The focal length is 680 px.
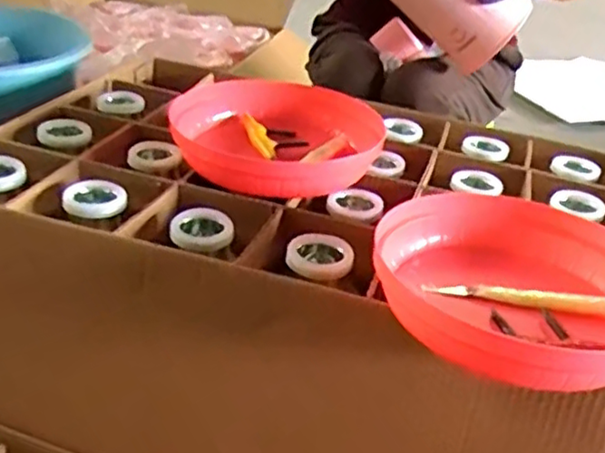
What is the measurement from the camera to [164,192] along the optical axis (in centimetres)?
68.1

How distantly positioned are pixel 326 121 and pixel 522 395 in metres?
0.434

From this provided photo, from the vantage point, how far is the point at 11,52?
1106 mm

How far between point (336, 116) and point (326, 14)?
53.6 centimetres

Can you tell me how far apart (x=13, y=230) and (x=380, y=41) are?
0.728 m

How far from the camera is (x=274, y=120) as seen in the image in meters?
0.846

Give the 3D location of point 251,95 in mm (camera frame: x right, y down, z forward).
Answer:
(-61, -157, 813)

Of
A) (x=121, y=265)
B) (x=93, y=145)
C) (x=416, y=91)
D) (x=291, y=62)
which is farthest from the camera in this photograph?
(x=291, y=62)

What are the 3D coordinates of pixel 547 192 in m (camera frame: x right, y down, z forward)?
(0.278, -0.039, 0.765)

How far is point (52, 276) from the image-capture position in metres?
0.642

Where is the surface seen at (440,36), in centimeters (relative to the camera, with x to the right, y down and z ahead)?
(20.4, -28.1, 100.1)

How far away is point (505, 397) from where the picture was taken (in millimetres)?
545

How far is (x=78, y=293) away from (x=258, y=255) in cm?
18.6

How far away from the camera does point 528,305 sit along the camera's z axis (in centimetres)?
54.7

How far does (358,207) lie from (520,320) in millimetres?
241

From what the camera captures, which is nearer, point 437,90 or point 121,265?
point 121,265

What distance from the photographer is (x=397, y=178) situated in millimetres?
787

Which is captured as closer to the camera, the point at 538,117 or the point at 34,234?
the point at 34,234

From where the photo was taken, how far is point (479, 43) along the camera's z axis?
0.970 meters

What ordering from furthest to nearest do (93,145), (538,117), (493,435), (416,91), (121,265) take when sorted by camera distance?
(538,117) > (416,91) > (93,145) > (121,265) > (493,435)

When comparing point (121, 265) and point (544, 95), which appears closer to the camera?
point (121, 265)

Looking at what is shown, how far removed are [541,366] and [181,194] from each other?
1.247 ft

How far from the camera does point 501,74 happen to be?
120.0 centimetres
